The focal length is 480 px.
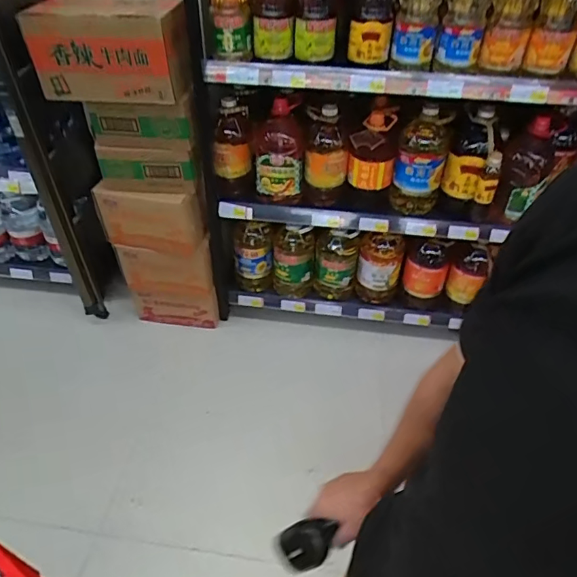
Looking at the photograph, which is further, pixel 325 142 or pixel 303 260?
pixel 303 260

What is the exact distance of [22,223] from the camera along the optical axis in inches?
69.61

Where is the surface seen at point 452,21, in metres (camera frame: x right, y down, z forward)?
(0.376, -0.613, 1.096)

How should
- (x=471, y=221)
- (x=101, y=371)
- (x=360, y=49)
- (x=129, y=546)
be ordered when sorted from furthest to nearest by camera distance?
(x=101, y=371)
(x=471, y=221)
(x=129, y=546)
(x=360, y=49)

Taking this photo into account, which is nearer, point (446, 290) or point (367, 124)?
point (367, 124)

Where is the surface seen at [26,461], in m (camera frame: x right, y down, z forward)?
(-1.095, 0.726, 1.997)

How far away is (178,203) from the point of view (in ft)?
4.885

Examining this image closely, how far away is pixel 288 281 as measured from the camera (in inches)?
68.19

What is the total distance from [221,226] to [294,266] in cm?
28.9

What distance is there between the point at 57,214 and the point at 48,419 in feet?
3.221

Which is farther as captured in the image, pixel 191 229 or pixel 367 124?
pixel 191 229

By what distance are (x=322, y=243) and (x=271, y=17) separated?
0.722 meters

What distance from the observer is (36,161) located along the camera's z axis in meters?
1.359

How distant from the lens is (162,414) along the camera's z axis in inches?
81.15

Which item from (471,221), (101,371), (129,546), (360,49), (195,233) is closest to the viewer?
(360,49)

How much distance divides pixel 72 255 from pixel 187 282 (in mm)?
394

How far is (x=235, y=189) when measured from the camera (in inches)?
61.60

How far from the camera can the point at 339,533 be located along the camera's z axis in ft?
2.187

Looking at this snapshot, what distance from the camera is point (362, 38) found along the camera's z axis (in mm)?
1128

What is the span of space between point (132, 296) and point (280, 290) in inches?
22.03

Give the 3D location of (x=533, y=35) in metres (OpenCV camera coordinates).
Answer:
(0.549, -0.567, 1.070)

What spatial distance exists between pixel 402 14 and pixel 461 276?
83.4cm

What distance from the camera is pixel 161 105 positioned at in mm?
1264
